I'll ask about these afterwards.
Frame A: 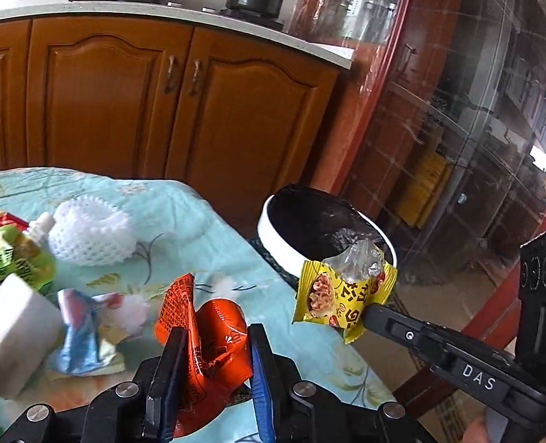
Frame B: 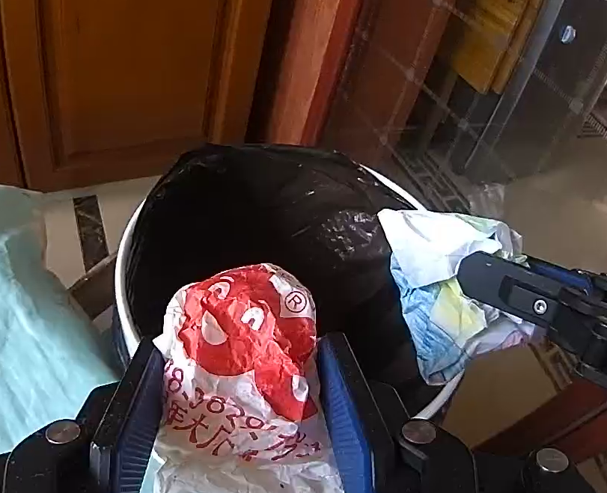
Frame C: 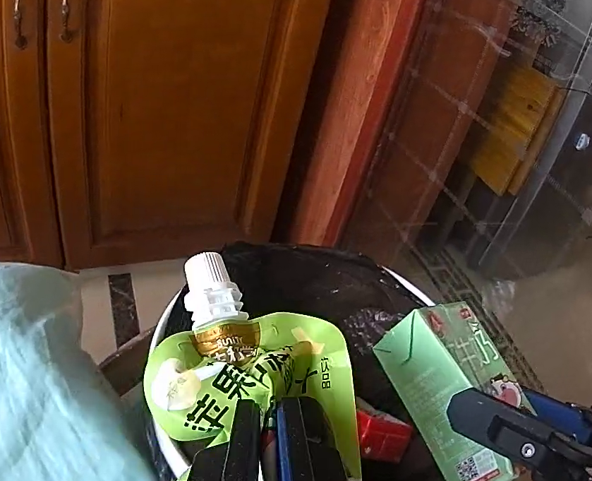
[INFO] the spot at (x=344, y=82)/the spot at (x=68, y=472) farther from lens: spot at (x=344, y=82)
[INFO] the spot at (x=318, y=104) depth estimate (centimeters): 86
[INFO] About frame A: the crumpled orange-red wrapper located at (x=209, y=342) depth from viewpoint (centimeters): 10
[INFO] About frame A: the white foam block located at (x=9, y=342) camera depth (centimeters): 11
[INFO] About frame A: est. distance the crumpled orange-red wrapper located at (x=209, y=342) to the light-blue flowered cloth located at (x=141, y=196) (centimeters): 33
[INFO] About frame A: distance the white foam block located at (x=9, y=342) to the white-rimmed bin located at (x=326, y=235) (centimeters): 46
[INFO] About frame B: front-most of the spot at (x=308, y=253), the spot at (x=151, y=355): spot at (x=151, y=355)
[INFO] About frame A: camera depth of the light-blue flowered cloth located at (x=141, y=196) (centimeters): 38
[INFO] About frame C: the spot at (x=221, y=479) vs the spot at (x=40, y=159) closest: spot at (x=221, y=479)
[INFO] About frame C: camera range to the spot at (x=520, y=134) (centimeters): 93
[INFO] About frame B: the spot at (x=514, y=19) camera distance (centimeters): 86
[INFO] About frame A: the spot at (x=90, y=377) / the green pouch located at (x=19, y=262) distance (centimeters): 10
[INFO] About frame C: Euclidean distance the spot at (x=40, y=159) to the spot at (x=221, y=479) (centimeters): 73
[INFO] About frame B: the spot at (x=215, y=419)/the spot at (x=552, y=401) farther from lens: spot at (x=552, y=401)
